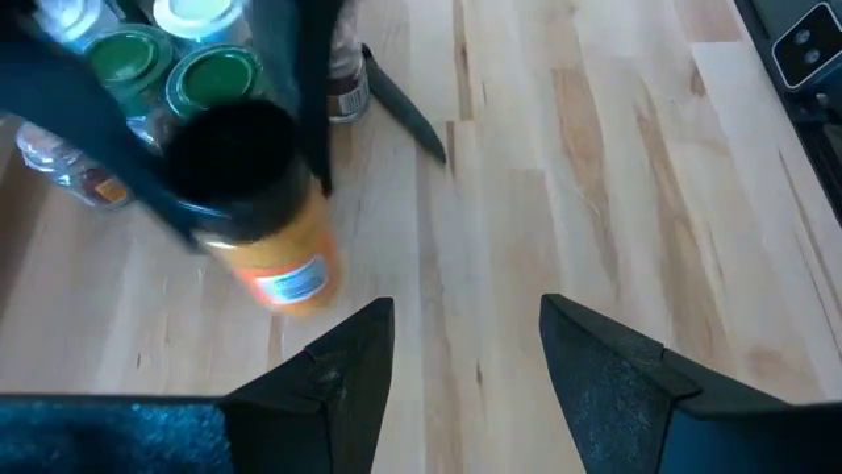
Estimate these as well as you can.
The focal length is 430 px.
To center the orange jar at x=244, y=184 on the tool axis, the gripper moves 64 millimeters left and 28 millimeters up.
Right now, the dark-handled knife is 236 millimeters from the gripper tips.
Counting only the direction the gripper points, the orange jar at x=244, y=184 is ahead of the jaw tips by 27 millimeters.
